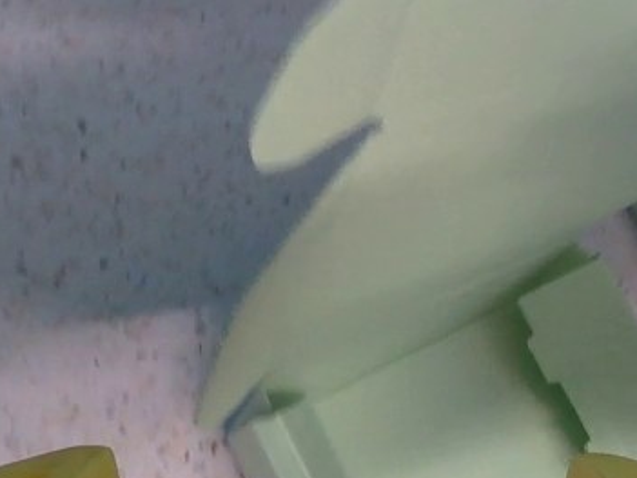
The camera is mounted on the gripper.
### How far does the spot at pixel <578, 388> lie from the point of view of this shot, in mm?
Roughly 274 millimeters

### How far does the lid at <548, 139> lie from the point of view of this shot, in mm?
Roughly 172 millimeters

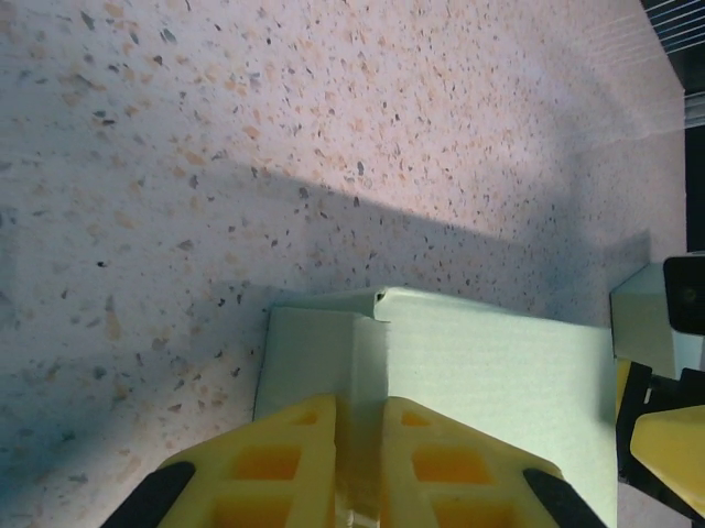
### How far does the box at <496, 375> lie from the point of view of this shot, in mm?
Roughly 124 millimeters

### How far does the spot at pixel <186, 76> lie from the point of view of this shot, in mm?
Roughly 104 millimeters

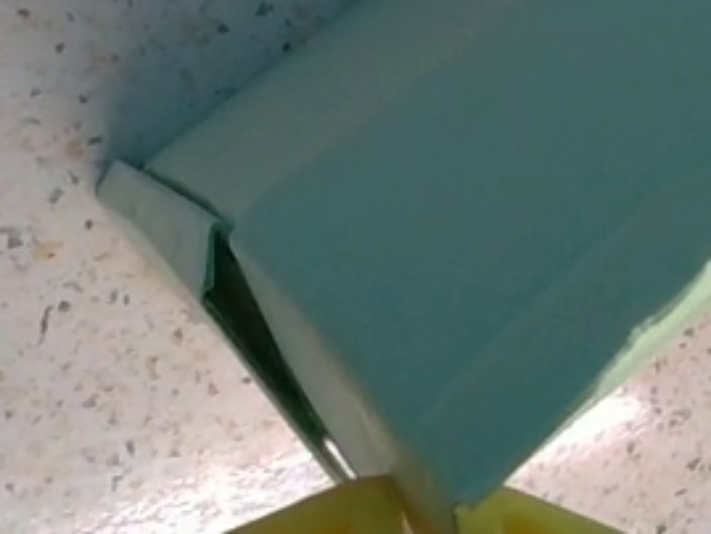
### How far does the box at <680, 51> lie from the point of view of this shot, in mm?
Roughly 104 millimeters

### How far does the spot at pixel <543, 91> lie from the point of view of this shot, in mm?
Roughly 106 millimeters

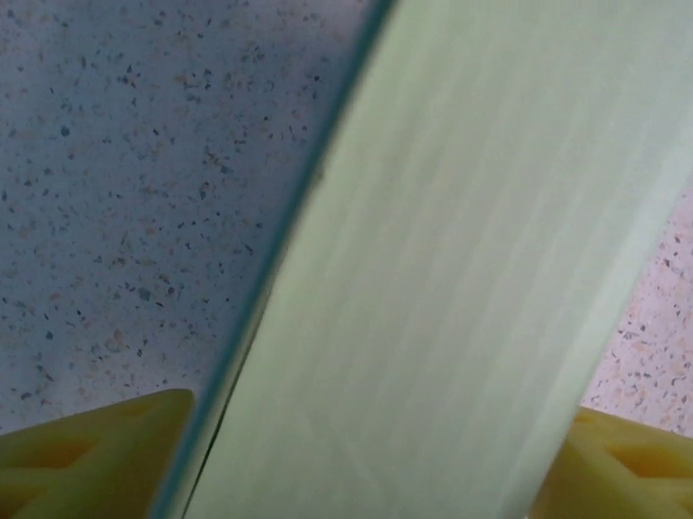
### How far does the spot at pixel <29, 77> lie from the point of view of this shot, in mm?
Roughly 143 millimeters

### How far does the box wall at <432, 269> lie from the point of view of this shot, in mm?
Roughly 60 millimeters

